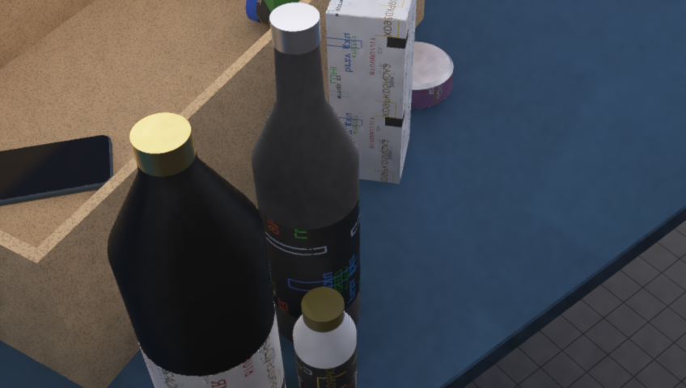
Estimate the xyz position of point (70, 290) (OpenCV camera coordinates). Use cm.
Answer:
(-19.1, 6.8, 56.7)

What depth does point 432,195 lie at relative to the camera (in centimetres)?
79.5

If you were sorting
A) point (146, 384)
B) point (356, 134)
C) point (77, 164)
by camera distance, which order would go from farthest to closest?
point (77, 164) → point (356, 134) → point (146, 384)

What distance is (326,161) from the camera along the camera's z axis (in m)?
0.536

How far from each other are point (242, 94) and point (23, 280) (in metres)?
0.232

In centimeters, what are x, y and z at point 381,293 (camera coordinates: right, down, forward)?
(3.4, 8.8, 71.4)

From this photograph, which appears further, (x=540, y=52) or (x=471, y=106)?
(x=540, y=52)

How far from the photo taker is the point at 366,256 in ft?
2.436

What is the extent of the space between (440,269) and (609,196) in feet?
0.634

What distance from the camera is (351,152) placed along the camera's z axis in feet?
1.819

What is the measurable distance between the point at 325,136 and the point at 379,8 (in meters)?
0.194

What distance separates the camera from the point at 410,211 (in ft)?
2.560

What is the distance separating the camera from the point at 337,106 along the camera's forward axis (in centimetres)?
74.8

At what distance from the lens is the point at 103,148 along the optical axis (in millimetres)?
835

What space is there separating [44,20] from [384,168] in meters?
0.481

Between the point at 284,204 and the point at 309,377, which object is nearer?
the point at 284,204

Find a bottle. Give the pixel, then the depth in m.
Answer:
[325, 342], 0.569 m

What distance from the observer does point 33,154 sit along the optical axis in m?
0.831
